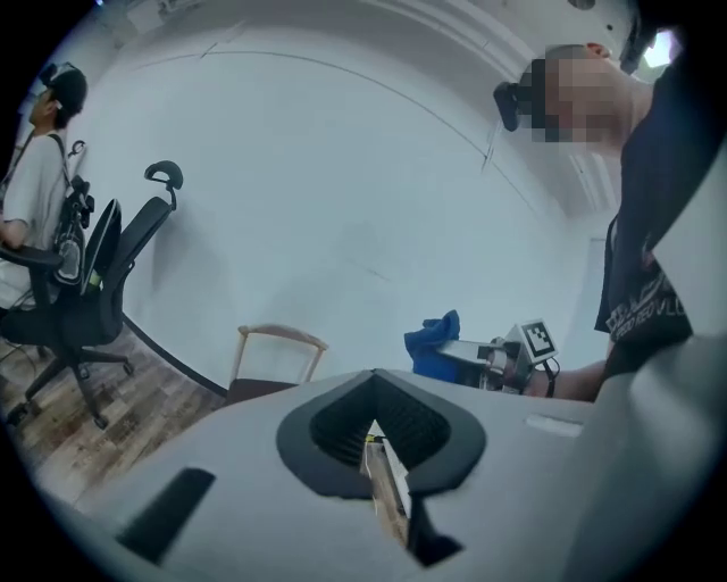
Operator: If I'm looking through this camera, how far away is the spot at pixel <315, 318>? [centimetres] Leave out the unit.
Robot: 82.1
Operator: What's the depth of the spot at pixel <349, 296> in this frame? [centimetres] Leave out the unit.
Robot: 83.5
Operator: how about the spot at pixel <493, 192>, is it farther than 200 cm from the camera
Write 1 for yes and 0 for no.
Robot: 0
Operator: Along the viewing direction, how far away is the spot at pixel <292, 317>? [centimetres] Leave out the unit.
Robot: 80.1
